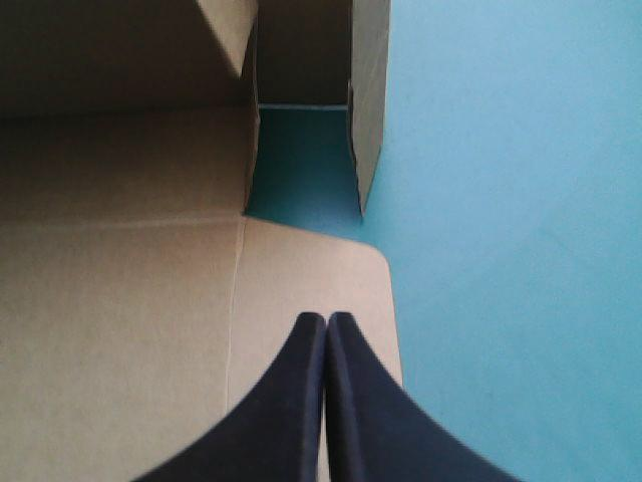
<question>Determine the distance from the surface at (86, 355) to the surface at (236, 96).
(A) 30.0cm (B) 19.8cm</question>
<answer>B</answer>
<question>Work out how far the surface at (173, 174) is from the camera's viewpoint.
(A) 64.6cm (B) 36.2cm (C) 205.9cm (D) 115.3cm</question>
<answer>B</answer>
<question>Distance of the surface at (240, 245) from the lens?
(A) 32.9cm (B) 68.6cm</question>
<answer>A</answer>
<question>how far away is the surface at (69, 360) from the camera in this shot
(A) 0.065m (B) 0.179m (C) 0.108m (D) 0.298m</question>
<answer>D</answer>
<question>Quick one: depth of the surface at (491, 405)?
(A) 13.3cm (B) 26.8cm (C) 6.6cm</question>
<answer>B</answer>
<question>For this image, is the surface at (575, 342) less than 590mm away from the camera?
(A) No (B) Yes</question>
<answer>B</answer>
